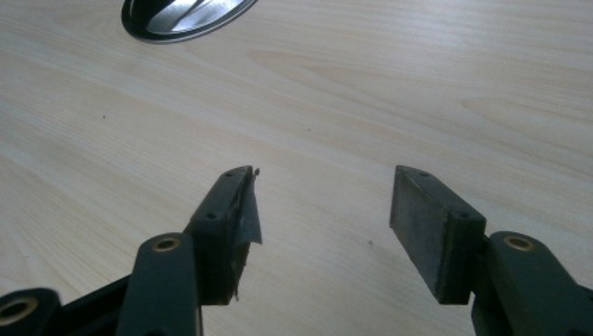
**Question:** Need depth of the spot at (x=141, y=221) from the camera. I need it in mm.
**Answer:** 180 mm.

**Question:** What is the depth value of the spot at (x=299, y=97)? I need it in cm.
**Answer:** 19.5 cm.

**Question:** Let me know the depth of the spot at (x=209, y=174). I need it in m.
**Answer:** 0.184 m.

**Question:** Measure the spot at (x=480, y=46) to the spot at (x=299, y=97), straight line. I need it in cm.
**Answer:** 11.3 cm.

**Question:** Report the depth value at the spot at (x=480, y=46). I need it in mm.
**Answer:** 182 mm.

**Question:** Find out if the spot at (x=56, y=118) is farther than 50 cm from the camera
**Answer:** Nope.

